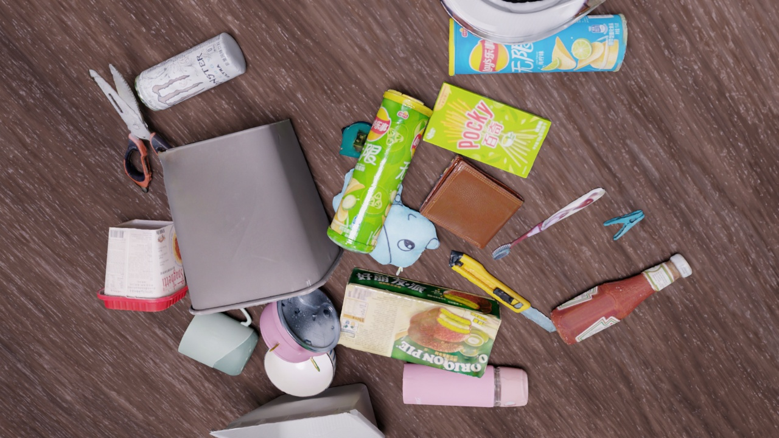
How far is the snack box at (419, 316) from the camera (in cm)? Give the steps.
Edges: (342, 305), (494, 340)
Physical size across the view: about 24.5 cm
Size in the image = sqrt((494 - 342)^2 + (340 - 305)^2) = 156 px
Focal length: about 560 px
Depth = focal length * physical size / size in the image = 560 * 24.5 / 156 = 87.9 cm
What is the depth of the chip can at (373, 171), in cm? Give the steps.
Edges: (410, 96), (345, 249)
Physical size across the view: about 22.6 cm
Size in the image = sqrt((410 - 345)^2 + (249 - 96)^2) = 166 px
Depth = focal length * physical size / size in the image = 560 * 22.6 / 166 = 76.2 cm
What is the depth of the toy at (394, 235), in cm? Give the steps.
Edges: (347, 172), (418, 259)
Physical size across the view: about 16.6 cm
Size in the image = sqrt((418 - 347)^2 + (259 - 172)^2) = 112 px
Depth = focal length * physical size / size in the image = 560 * 16.6 / 112 = 83.0 cm
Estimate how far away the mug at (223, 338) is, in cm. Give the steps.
Edges: (190, 321), (253, 351)
Physical size across the view: about 11.4 cm
Size in the image = sqrt((253 - 190)^2 + (351 - 321)^2) = 70 px
Depth = focal length * physical size / size in the image = 560 * 11.4 / 70 = 91.2 cm
